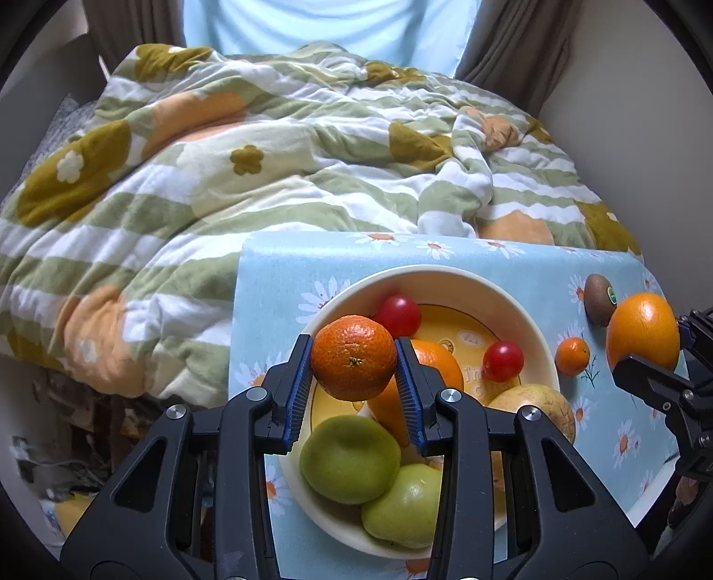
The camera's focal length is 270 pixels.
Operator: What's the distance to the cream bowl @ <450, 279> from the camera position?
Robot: Estimated at 18.8 centimeters.
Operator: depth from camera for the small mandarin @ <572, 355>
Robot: 17.9 centimeters from the camera.
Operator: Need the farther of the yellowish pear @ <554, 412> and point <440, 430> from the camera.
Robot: The yellowish pear @ <554, 412> is the farther one.
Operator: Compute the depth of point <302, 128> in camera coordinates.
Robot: The depth is 49.9 centimeters.
